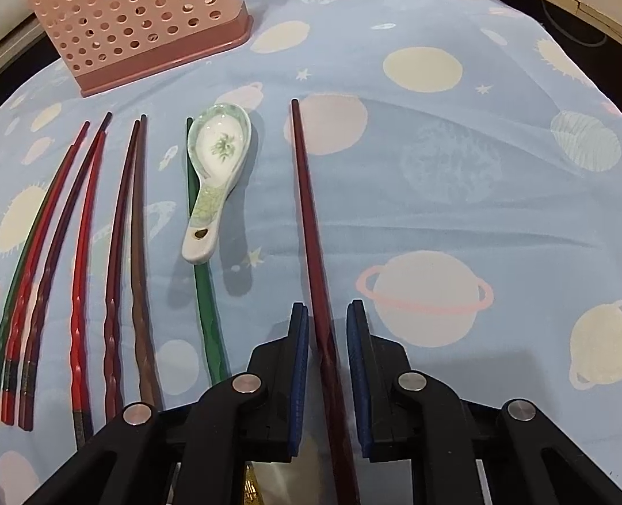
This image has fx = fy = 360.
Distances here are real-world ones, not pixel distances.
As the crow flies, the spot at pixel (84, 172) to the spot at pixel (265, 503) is 23.4 cm.
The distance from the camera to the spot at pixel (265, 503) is 10.7 cm.
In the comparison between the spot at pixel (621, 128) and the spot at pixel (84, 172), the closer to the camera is the spot at pixel (621, 128).
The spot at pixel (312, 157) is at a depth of 17.9 cm.
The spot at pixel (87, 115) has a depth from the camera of 25.9 cm.
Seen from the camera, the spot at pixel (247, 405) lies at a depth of 7.2 cm.
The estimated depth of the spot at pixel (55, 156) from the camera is 23.9 cm.
